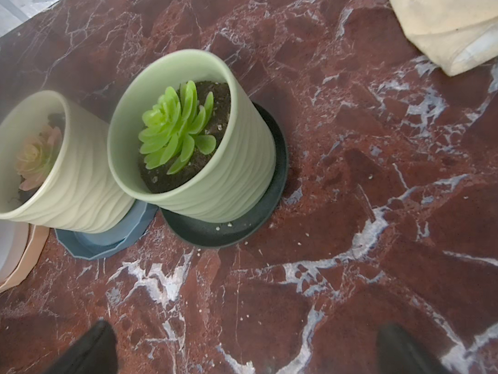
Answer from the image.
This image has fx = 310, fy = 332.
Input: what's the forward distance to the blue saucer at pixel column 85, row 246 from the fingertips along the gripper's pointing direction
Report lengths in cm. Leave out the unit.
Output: 18.1
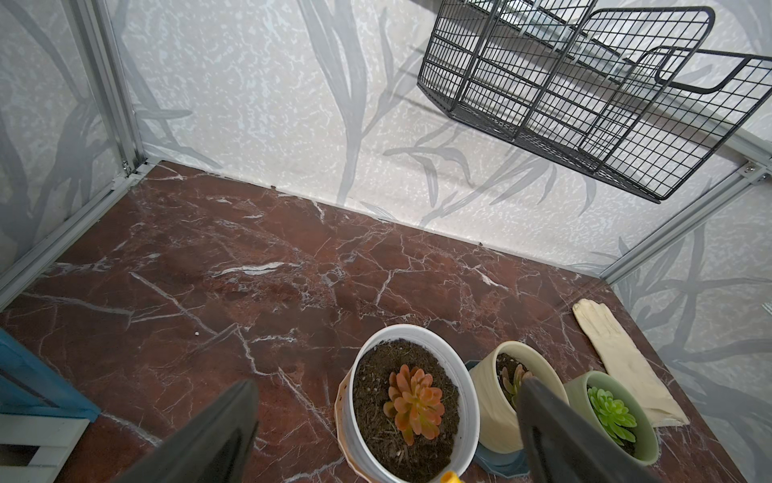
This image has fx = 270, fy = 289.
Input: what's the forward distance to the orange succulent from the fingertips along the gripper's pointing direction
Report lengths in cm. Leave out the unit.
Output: 9.5
